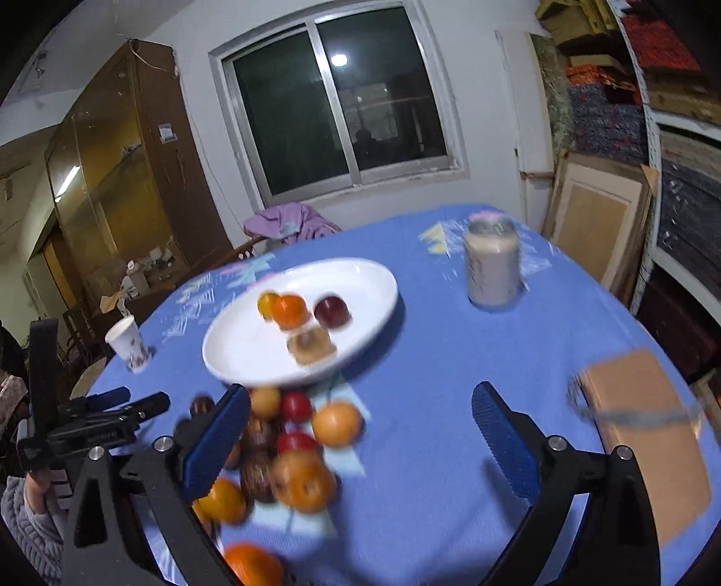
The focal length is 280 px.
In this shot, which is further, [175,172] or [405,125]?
[405,125]

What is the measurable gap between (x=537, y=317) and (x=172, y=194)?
1446 mm

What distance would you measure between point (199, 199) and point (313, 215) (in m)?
0.698

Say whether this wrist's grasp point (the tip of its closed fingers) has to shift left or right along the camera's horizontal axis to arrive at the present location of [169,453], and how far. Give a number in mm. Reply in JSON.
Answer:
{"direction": "left", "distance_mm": 58}

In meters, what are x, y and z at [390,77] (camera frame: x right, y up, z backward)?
(0.144, 1.206, -1.078)

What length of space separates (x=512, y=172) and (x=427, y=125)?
1.668 ft

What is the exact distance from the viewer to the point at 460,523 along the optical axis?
0.409 ft

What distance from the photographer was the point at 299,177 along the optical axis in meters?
1.441

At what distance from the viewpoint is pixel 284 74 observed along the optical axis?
1088 mm

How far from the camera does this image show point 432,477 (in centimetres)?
16.0

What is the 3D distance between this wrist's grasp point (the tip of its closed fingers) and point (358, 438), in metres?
0.100

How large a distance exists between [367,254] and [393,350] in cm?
26.2

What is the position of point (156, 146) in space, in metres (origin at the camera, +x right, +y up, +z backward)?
(-0.965, 0.753, -0.862)

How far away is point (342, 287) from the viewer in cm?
40.0

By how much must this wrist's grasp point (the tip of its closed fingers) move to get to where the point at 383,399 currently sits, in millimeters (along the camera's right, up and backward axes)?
(17, -42, -102)

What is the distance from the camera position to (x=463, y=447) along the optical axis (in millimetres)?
171

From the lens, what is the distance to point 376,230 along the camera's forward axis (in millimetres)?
594

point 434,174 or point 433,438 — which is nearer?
point 433,438

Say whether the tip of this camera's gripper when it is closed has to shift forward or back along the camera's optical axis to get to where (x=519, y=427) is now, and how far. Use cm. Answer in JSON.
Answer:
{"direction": "back", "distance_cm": 5.5}

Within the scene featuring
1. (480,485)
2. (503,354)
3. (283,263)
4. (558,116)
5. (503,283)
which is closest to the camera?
(480,485)

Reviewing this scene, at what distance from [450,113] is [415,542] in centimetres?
156.5

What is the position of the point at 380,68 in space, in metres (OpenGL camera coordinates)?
(0.092, 1.251, -1.051)

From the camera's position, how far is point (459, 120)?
42.29 inches

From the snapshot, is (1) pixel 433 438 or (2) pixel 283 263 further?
(2) pixel 283 263

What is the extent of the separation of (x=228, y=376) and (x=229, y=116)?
156.0 centimetres

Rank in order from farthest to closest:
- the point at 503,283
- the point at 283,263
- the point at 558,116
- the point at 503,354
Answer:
the point at 558,116 > the point at 283,263 > the point at 503,283 > the point at 503,354

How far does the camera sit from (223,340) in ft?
1.119
